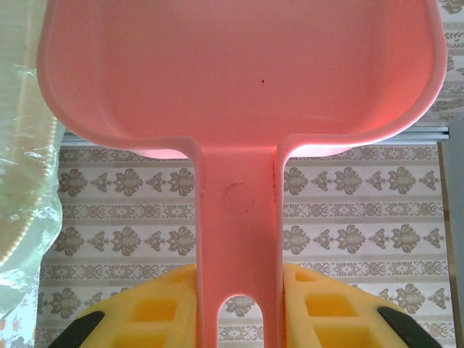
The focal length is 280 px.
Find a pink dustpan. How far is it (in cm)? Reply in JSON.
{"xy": [237, 85], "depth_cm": 12.0}
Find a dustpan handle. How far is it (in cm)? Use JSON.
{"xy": [239, 181], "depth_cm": 8.2}
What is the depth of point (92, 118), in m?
0.10
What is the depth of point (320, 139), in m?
0.08
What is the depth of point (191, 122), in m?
0.12
